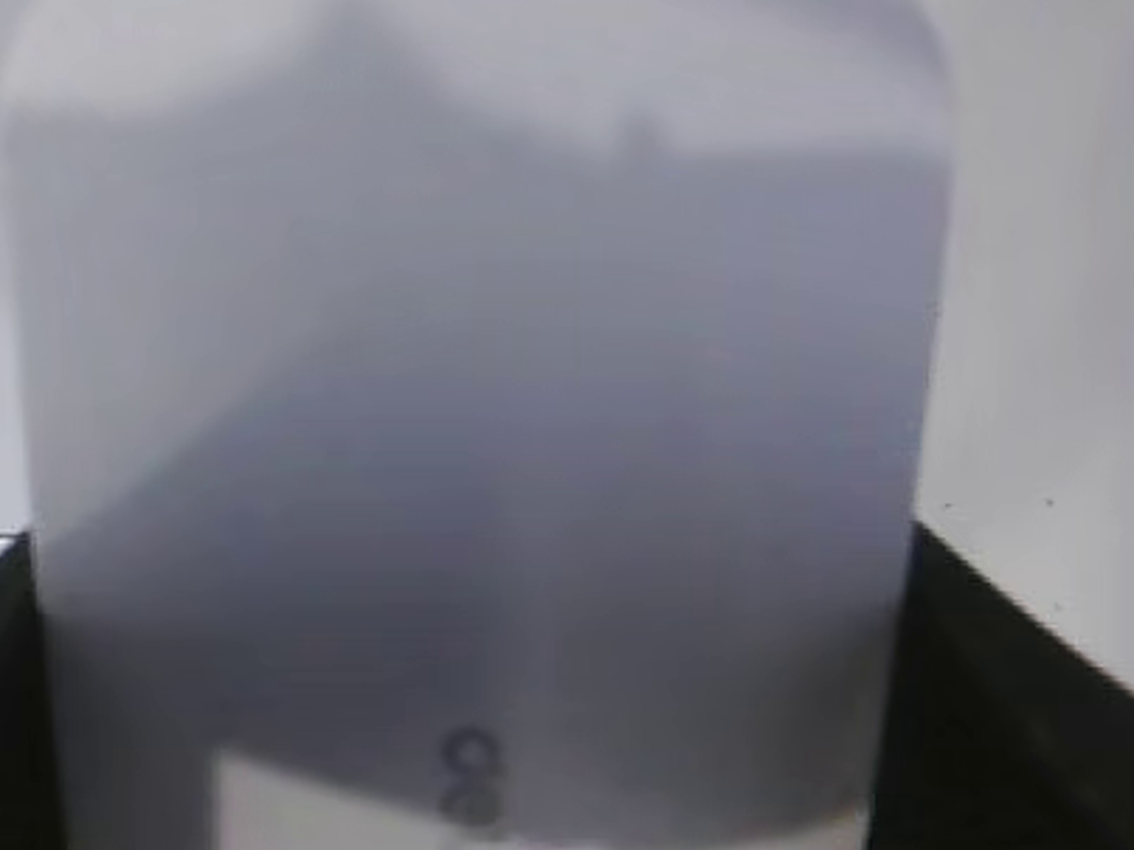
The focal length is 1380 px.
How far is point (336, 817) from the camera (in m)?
0.10
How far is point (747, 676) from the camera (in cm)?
10.0
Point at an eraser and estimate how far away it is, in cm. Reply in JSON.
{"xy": [474, 288], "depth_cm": 9.3}
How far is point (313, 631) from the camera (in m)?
0.10
